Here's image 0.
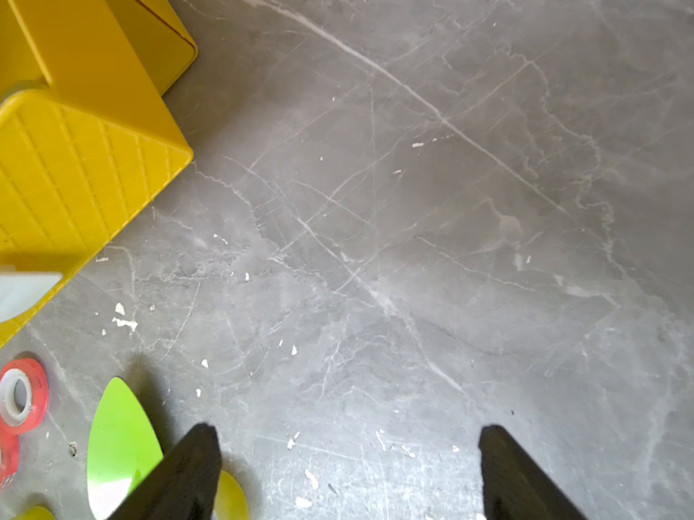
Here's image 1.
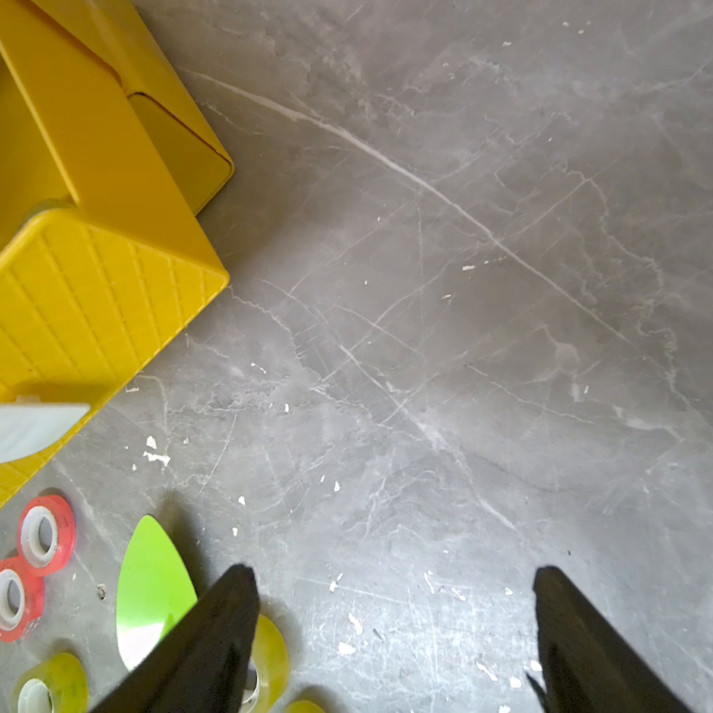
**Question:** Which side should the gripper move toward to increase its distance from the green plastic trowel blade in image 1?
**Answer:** right

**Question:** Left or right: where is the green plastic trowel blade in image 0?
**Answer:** left

